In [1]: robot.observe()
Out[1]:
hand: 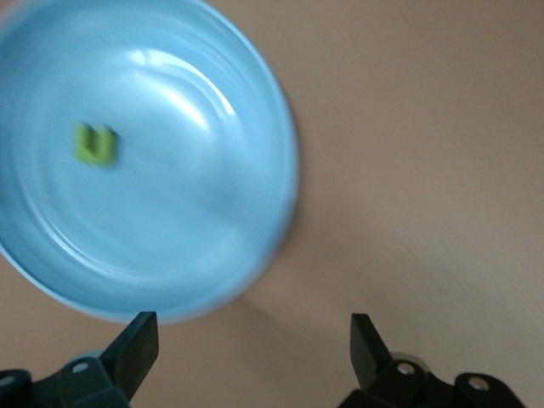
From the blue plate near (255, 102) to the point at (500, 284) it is 0.204 metres.
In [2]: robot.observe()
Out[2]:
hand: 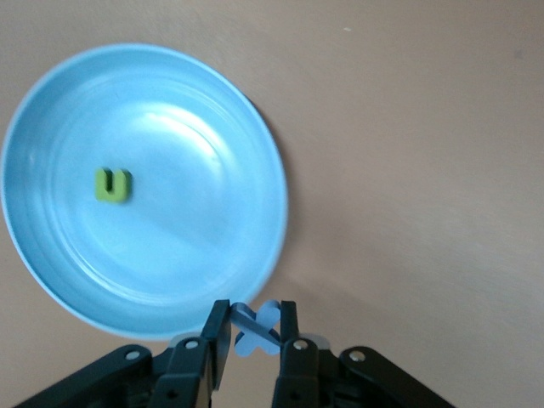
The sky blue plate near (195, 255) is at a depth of 0.244 metres.
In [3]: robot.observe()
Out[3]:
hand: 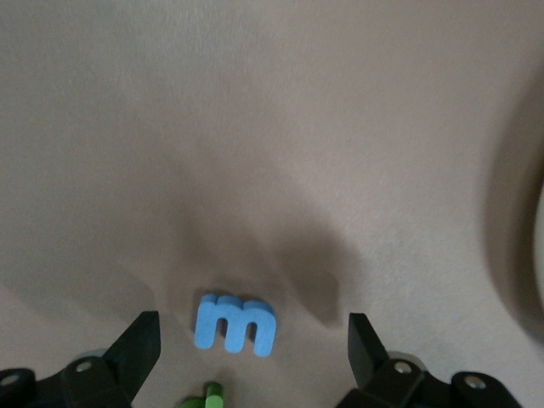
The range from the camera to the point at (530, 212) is 0.153 metres.
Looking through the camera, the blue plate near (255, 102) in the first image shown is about 0.195 metres away.
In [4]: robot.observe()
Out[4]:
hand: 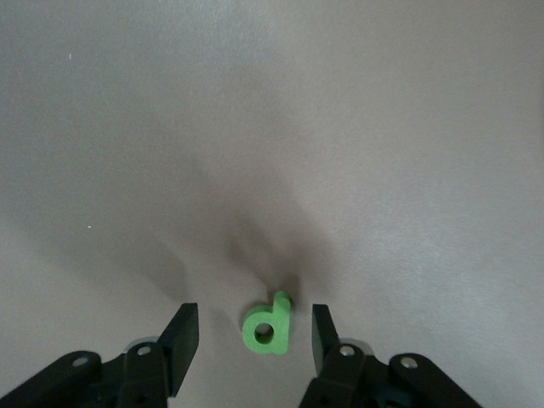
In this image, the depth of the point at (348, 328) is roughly 0.175 metres.
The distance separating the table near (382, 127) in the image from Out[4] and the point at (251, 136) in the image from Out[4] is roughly 0.063 metres.
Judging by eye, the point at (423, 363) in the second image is 0.250 metres from the camera.
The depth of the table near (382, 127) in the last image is 0.157 metres.
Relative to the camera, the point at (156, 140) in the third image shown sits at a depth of 0.139 metres.
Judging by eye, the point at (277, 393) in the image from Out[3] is 0.165 metres from the camera.
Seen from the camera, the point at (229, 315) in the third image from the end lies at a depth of 0.154 metres.
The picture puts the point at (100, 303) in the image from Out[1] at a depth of 0.213 metres.
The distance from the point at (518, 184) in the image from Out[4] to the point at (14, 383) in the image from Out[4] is 0.294 metres.
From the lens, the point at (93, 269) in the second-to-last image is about 0.149 metres away.
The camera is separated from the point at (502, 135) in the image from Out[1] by 0.207 metres.
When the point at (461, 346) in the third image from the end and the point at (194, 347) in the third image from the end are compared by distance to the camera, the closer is the point at (194, 347) in the third image from the end.
